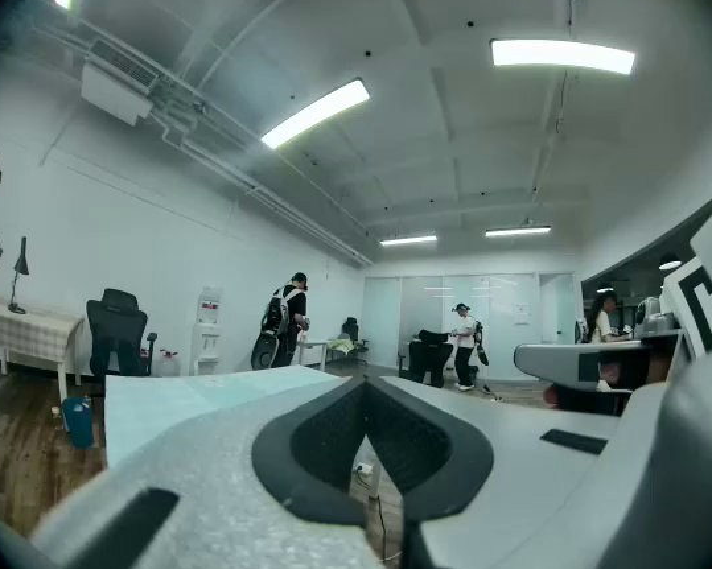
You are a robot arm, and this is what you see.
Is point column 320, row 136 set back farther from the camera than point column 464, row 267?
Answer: no
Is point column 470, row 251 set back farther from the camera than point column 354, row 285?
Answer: no
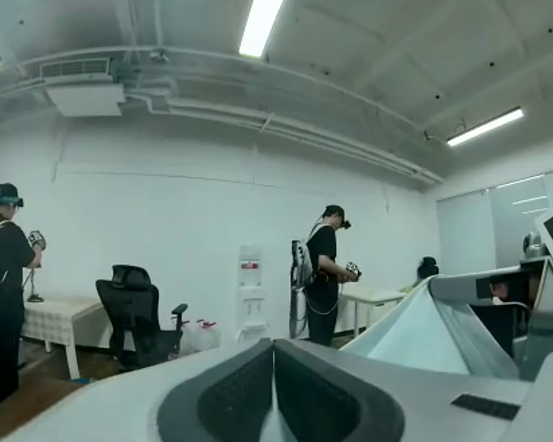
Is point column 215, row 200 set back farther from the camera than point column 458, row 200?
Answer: no
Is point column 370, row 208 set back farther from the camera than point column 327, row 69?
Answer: yes
